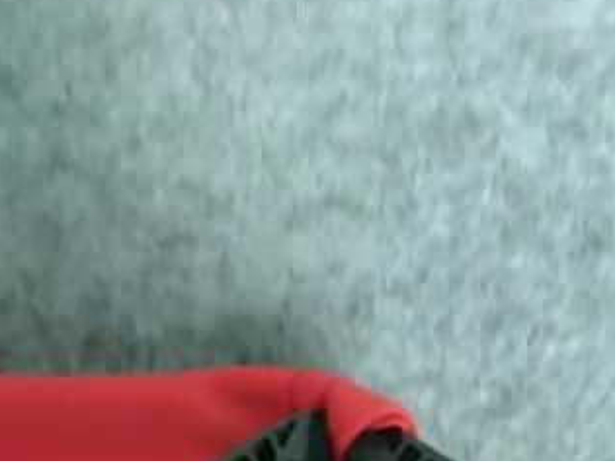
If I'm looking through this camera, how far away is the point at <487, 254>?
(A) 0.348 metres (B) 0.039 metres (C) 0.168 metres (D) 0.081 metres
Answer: (C)
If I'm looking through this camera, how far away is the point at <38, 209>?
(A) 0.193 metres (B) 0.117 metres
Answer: (A)
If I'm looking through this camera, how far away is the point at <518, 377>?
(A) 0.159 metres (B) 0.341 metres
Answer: (A)
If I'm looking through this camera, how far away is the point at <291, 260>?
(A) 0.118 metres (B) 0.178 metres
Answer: (B)
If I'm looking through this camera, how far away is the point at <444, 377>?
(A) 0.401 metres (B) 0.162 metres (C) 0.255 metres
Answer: (B)
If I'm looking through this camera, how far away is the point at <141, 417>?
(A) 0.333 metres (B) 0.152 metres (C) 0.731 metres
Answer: (B)
